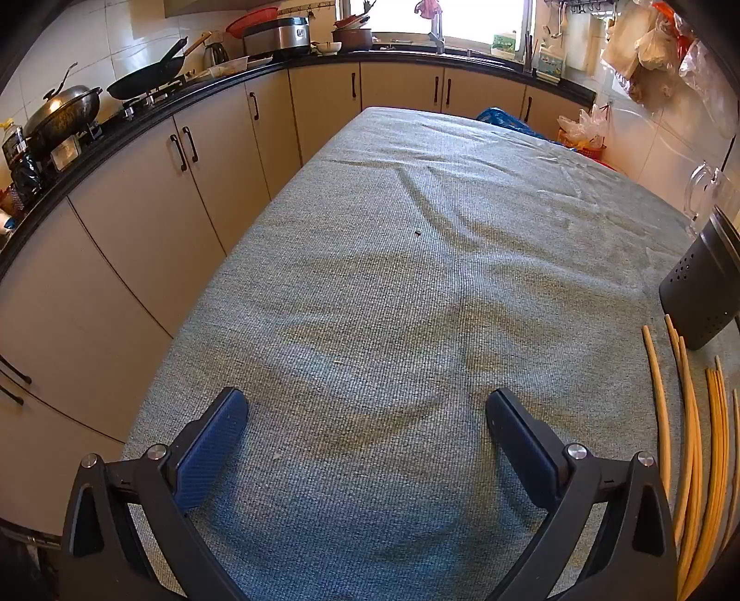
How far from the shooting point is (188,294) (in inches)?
32.64

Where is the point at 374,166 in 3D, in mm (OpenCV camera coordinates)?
(6, -126, 231)

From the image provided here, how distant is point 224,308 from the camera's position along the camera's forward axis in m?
0.138

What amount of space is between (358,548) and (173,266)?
0.916m

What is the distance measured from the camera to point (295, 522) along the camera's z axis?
0.081 meters

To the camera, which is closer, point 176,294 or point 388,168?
point 388,168

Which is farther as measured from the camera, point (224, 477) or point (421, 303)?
point (421, 303)

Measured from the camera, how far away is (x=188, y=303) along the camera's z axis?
832mm

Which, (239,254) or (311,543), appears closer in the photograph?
(311,543)

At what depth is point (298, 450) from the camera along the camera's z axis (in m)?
0.098

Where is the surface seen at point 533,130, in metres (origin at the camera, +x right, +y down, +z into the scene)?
(0.760, -0.814, 0.949)

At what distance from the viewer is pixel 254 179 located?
3.442 feet

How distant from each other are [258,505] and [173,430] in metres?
0.052

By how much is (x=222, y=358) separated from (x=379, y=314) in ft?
0.260

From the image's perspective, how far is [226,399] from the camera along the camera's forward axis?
9.6 cm

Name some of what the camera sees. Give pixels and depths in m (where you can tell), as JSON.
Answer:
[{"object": "dark grey perforated utensil holder", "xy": [703, 287]}, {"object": "grey-green tablecloth", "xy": [393, 259], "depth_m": 0.159}]

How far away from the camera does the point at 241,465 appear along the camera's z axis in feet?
0.304

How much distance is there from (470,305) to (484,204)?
106 mm
